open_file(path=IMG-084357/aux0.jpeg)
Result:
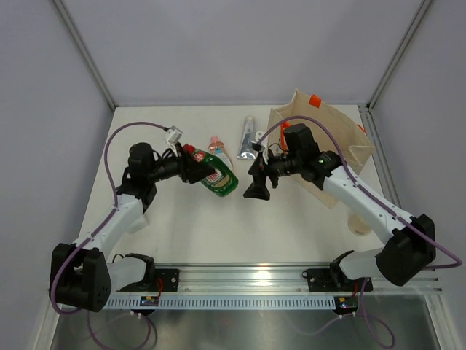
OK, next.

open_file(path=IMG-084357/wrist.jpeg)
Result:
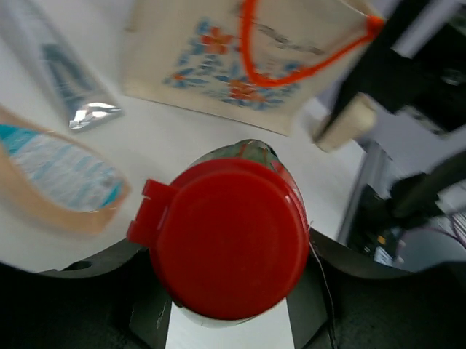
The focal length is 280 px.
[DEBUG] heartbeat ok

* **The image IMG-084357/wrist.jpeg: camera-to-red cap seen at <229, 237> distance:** 70mm
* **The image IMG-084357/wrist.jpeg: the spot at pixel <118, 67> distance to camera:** 434mm
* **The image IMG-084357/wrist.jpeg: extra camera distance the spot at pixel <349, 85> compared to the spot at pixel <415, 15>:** 50mm
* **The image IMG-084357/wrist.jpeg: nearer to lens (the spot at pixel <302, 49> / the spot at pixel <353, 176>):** The spot at pixel <302, 49>
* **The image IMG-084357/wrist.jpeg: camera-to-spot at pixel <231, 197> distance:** 70mm
